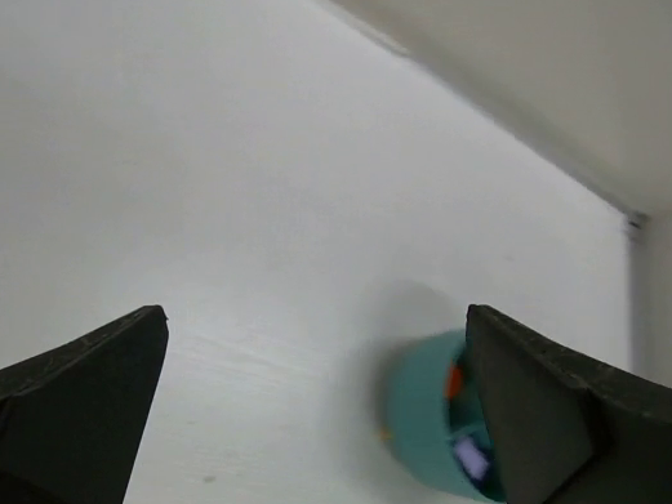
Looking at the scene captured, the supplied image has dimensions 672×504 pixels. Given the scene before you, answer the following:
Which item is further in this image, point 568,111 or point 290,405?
point 568,111

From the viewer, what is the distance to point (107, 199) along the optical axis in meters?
0.39

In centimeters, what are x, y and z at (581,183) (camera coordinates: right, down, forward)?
(36.7, -10.2, 75.5)

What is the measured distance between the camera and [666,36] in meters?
0.55

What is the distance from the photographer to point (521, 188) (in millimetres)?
673

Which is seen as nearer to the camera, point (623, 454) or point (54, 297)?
point (623, 454)

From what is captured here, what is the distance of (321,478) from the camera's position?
1.384 feet

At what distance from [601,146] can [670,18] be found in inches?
8.66

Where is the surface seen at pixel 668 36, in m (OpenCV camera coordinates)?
(0.363, -0.235, 0.551)

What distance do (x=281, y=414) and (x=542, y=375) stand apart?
0.35 metres

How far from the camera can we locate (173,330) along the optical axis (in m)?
0.39

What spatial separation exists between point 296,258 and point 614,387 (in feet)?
1.27

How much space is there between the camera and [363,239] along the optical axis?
1.669 feet

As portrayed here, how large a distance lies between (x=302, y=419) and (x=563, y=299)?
1.351 ft

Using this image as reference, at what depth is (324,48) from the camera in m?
0.55

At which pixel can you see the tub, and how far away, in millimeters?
(422, 415), 410 millimeters

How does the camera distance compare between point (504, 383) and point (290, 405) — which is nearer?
point (504, 383)

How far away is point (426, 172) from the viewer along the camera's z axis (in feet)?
1.91
